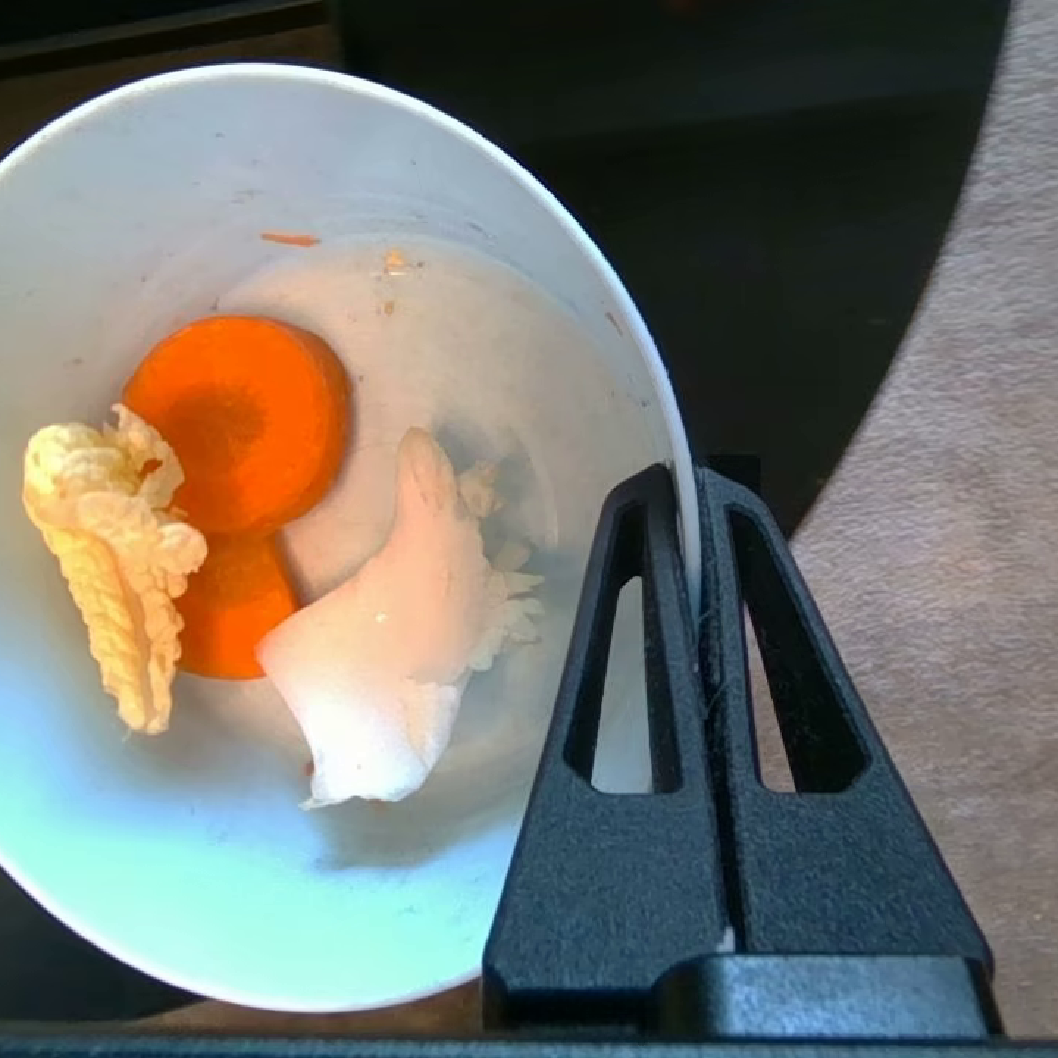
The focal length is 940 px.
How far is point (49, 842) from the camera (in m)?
0.137
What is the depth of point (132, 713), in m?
0.153
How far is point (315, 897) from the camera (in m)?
0.148
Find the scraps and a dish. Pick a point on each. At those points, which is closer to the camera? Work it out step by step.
Scraps: at (238, 426), depth: about 15.9 cm
Dish: at (106, 883), depth: about 13.7 cm
Depths: 13.7 < 15.9
Closer to the camera: dish
